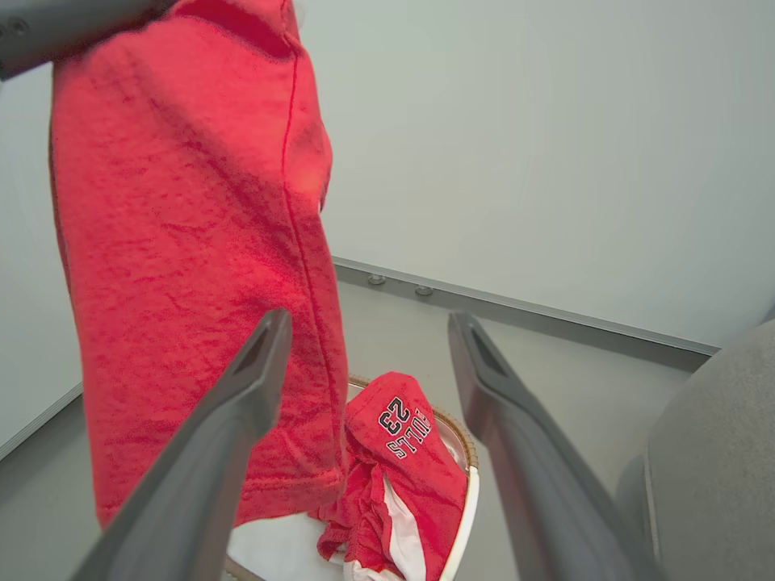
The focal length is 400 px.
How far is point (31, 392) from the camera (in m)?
0.53
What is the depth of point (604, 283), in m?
0.62
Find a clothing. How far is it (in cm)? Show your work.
Location: (191, 146)
Opposite edges: (66, 273), (329, 253)
Size in the image = √((329 − 66)² + (273 − 253)²) = 264 px
Physical size ≈ 8.7 cm
Distance = focal length × physical size / size in the image = 400 × 8.7 / 264 = 13.2 cm
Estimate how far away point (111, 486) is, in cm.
12.7
